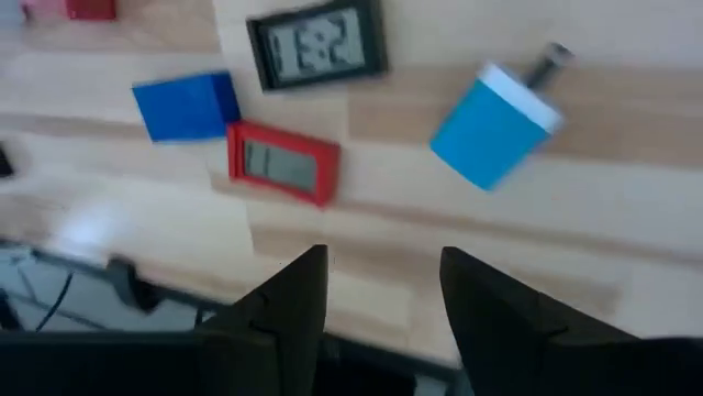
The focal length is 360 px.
Packing a shelf left to right in the order shown in the photo, does the black-framed display at [315, 46] go in before or after the light-blue plug charger?
1. after 2. before
2

For the light-blue plug charger to come early in a sideways sweep across the picture, which side should the sweep start on, left or right?
1. right 2. left
1

